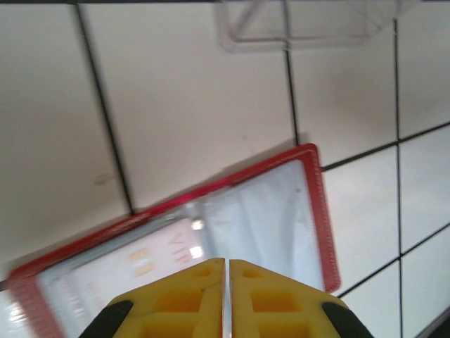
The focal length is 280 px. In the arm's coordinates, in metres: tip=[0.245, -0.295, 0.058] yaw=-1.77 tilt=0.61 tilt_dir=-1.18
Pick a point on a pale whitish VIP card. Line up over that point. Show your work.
Pale whitish VIP card: at (171, 249)
Where the gripper would land: (179, 231)
Offset right in the image ≈ -0.004 m
Offset up in the image ≈ -0.008 m
Image right, in the arm's axes = (cos(yaw), sin(yaw)) = (cos(-1.77), sin(-1.77)) = (-0.198, -0.980)
Image up, in the arm's axes = (-sin(yaw), cos(yaw)) = (0.980, -0.198)
Move = offset right * image right + offset up * image up = -0.004 * (-0.198, -0.980) + (-0.008) * (0.980, -0.198) = (-0.007, 0.006) m
Goal = tip + move = (0.245, -0.295) + (-0.007, 0.006) = (0.238, -0.289) m
Length of the move = sqrt((-0.007)^2 + 0.006^2) = 0.009 m
Lined up before moving (within 0.02 m)? 0.009 < 0.02, so yes
